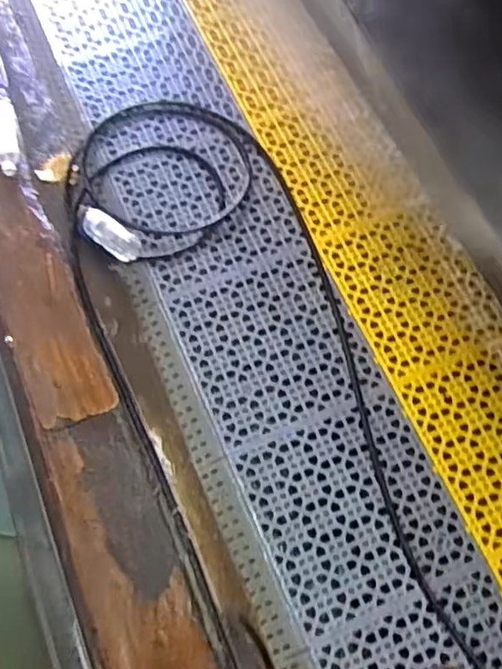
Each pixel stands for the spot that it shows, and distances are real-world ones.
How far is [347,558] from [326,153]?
933mm

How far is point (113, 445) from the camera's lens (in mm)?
1387

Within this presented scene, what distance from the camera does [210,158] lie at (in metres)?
1.54

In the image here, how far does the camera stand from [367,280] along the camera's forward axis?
59.09 inches

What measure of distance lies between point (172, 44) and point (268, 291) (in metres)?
0.66

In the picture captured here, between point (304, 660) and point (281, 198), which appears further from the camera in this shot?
point (281, 198)

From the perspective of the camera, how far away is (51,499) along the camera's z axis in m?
1.31

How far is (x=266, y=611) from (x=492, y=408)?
2.123ft

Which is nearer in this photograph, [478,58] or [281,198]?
[478,58]

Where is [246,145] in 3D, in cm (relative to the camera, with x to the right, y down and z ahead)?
(-1.1, -45.5, 155.2)

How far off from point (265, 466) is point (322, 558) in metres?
0.21

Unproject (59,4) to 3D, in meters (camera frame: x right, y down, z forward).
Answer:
(-0.449, -0.773, 1.507)

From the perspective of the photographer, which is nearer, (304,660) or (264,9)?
(304,660)

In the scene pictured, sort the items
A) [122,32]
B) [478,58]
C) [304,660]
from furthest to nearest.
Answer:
[122,32]
[304,660]
[478,58]

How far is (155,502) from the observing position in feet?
4.42

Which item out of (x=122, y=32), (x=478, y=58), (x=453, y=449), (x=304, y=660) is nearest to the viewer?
(x=478, y=58)

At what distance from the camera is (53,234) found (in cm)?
145.6

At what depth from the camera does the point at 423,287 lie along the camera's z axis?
1.50 m

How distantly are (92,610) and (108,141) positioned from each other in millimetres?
1013

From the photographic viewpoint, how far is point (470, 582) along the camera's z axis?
130.6 centimetres

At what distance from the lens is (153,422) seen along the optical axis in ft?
4.60

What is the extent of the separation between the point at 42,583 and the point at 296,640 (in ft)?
1.62

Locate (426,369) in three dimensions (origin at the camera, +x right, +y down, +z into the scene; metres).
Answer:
(0.392, 0.079, 1.449)
